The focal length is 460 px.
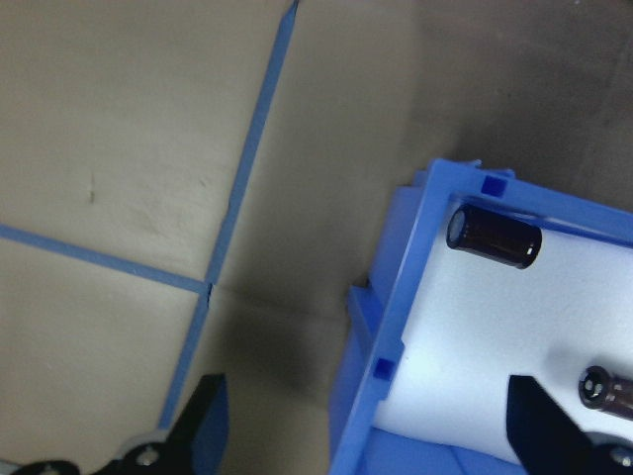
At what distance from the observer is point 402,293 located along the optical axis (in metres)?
0.217

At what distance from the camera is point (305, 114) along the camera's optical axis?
1.097 ft

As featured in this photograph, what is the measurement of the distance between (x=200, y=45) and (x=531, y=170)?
0.851ft

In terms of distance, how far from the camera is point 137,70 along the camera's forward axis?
0.329 meters

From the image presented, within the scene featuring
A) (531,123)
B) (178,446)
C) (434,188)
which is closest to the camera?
(178,446)

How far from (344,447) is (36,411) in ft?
0.893

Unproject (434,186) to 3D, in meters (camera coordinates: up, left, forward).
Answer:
(0.023, -0.051, 0.207)

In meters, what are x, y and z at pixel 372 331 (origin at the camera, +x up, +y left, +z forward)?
(-0.049, -0.027, 0.240)

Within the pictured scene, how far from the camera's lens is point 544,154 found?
34.0 centimetres

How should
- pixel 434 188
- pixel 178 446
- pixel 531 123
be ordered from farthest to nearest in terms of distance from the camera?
pixel 531 123 > pixel 434 188 > pixel 178 446

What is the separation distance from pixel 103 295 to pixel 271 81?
0.672 feet

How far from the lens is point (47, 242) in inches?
13.53

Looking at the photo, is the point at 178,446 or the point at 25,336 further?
the point at 25,336

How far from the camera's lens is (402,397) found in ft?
1.157

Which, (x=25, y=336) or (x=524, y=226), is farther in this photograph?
(x=25, y=336)

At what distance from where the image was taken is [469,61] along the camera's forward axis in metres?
0.331

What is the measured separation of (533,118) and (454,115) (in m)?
0.058

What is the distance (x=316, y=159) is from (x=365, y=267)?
0.090 metres

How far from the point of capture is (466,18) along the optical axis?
12.88 inches

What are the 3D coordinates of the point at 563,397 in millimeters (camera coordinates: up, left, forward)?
(-122, -186, 351)

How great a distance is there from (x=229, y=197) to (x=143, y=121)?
8.3cm

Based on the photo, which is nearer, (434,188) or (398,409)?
(434,188)

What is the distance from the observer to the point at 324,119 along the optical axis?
335 millimetres
